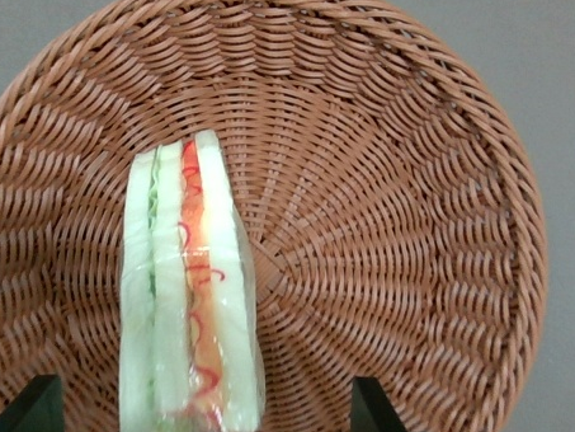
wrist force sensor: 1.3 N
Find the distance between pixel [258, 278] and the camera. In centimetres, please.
27.7
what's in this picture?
A plastic-wrapped sandwich with green and orange-red filling lies in a brown woven basket on a grey surface, with two dark gripper tips at the bottom edge.
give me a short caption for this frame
A wrapped sandwich in a round wicker basket.
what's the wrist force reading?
1.3 N
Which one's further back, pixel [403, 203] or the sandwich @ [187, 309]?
pixel [403, 203]
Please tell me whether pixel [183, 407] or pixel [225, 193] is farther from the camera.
pixel [225, 193]
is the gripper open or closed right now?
The gripper is open, with its two dark tips apart.
